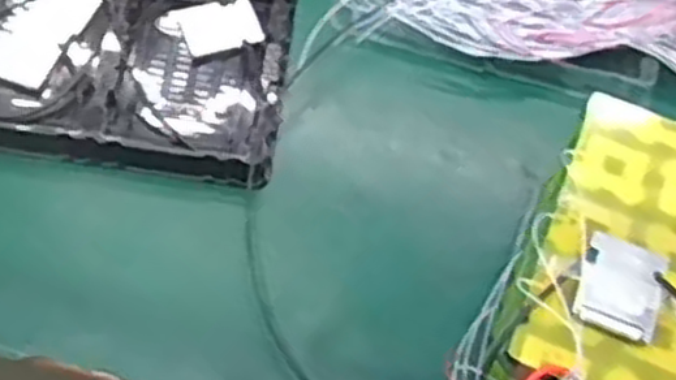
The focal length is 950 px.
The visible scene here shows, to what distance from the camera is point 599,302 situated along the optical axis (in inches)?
29.91

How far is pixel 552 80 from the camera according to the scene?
1.035 m

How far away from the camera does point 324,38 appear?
102.6cm

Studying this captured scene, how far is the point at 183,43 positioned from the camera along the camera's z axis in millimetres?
991

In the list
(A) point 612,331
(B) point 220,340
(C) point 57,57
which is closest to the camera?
(A) point 612,331

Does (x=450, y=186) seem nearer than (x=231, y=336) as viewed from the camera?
No

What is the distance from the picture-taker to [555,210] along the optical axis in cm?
80.8

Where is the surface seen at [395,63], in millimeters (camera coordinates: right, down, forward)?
(61, -138, 1037)

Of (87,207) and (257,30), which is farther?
(257,30)

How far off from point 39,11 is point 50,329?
0.356 m

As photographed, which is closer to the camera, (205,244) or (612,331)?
(612,331)

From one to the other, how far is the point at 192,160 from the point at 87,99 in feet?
0.414

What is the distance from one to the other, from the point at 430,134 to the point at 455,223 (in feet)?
0.330

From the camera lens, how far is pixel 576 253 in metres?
0.776

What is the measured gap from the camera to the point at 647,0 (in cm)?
104.9

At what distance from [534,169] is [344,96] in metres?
0.211

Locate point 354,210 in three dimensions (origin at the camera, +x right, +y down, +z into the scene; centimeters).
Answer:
(1.6, 2.0, 95.6)

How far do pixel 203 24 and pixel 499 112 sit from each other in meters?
0.331

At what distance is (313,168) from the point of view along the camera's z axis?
96.5 centimetres

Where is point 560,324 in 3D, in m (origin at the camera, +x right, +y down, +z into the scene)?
(0.168, 0.102, 0.743)

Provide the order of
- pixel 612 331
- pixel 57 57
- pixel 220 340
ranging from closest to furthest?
1. pixel 612 331
2. pixel 220 340
3. pixel 57 57

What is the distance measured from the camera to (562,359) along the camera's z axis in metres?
0.735

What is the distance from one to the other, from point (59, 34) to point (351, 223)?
367mm
